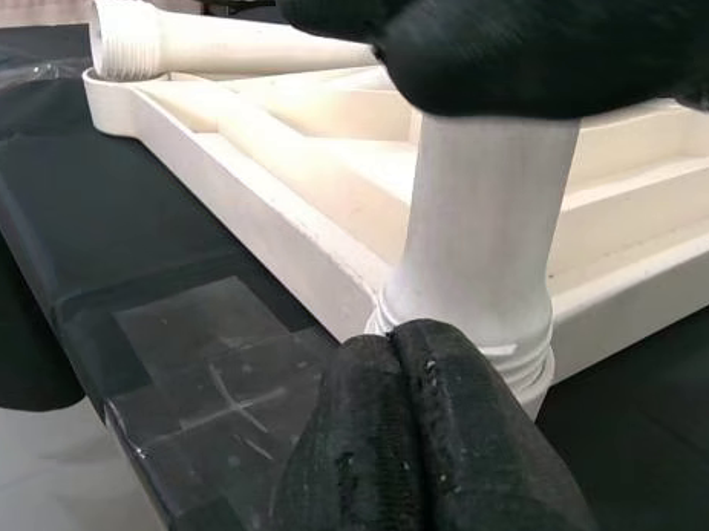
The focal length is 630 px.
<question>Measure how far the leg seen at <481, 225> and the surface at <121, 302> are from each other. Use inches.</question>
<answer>Looks like 5.5 in.</answer>
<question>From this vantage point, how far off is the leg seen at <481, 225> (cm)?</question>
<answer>Around 12.0 cm.</answer>
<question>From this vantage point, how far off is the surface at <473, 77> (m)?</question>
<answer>0.076 m or so.</answer>
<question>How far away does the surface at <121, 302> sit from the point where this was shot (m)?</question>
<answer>The camera is 0.212 m from the surface at <121, 302>.</answer>
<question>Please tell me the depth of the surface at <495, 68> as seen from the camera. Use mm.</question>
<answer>Looks like 75 mm.</answer>
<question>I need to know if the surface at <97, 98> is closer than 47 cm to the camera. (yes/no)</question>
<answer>yes</answer>
